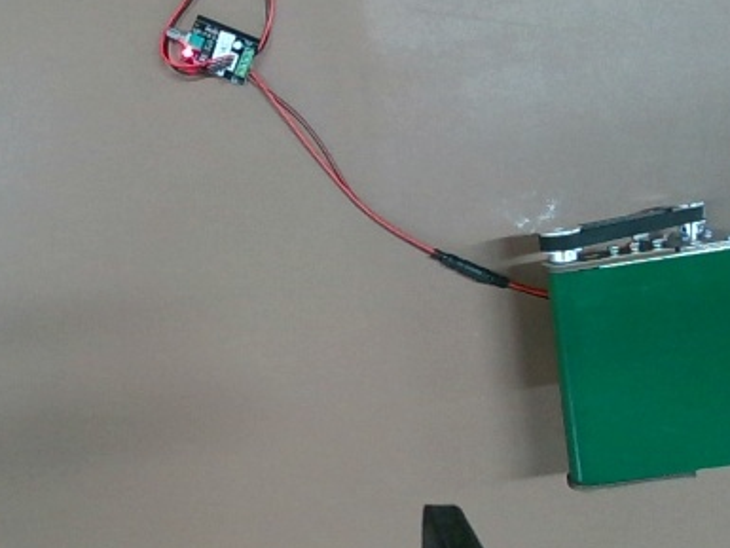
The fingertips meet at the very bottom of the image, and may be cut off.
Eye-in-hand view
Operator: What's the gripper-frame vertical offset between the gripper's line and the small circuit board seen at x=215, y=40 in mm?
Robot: up 177 mm
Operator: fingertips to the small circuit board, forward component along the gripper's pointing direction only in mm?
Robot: 378 mm
